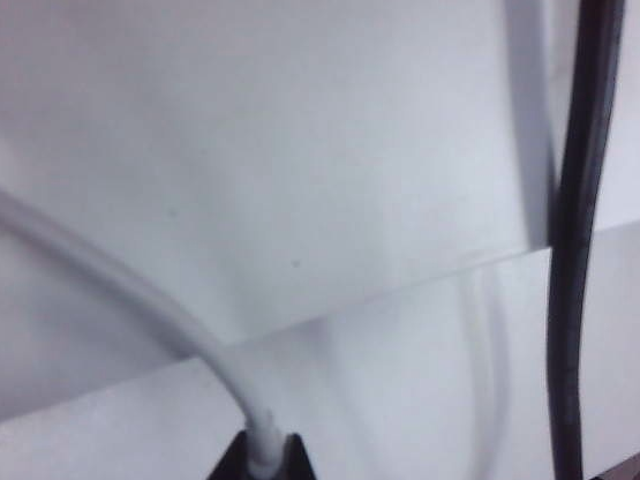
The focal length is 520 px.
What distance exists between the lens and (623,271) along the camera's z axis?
19.5 cm

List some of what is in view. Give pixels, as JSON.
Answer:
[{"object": "cable", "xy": [114, 277]}]

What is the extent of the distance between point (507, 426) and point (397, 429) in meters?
0.048

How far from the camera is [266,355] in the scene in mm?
150

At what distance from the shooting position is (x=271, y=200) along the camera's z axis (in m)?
0.080

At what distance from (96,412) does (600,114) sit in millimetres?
133

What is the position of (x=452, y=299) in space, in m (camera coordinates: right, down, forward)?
(0.043, 0.019, 0.170)

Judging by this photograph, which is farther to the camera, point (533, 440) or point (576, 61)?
point (533, 440)

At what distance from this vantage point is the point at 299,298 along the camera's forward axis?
0.086 meters

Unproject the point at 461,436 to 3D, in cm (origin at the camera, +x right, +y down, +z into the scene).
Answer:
(5.1, 7.0, 18.9)

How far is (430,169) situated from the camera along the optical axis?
88 millimetres

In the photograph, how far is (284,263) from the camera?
0.083 m

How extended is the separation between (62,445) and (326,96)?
0.116m

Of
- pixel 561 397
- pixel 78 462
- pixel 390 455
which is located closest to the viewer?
pixel 561 397

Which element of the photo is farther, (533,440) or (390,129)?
(533,440)

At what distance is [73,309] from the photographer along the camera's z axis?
0.241ft

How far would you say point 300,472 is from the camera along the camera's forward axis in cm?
8.4
